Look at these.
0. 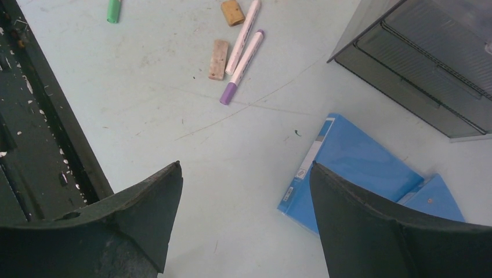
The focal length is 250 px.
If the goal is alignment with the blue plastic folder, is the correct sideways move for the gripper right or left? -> right
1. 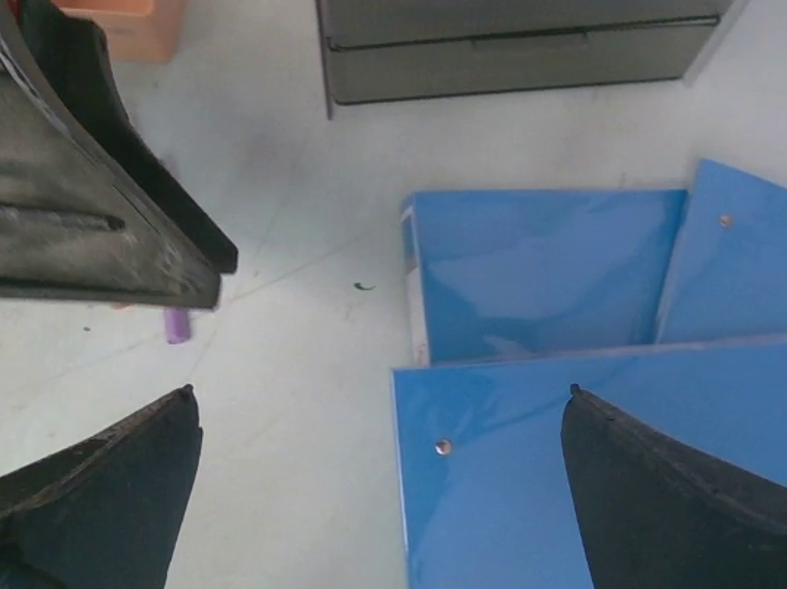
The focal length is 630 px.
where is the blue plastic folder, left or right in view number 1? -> right
